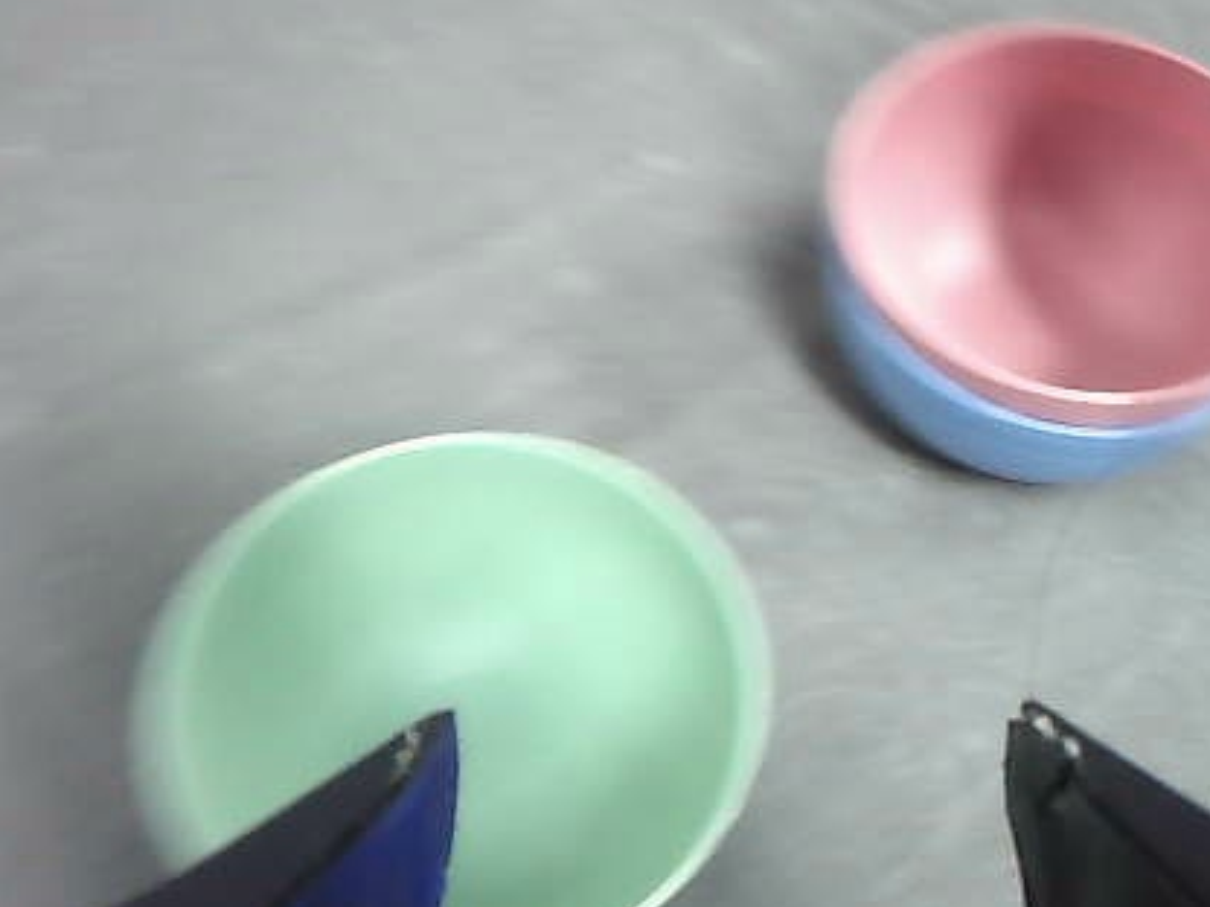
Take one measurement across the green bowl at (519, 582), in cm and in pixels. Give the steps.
True size: about 15.4 cm
Opposite edges: (197, 562), (724, 828)
Size in the image = sqrt((724 - 197)^2 + (828 - 562)^2) = 590 px
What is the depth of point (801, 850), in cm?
39.5
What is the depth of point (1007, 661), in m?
0.43
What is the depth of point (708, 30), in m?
0.58
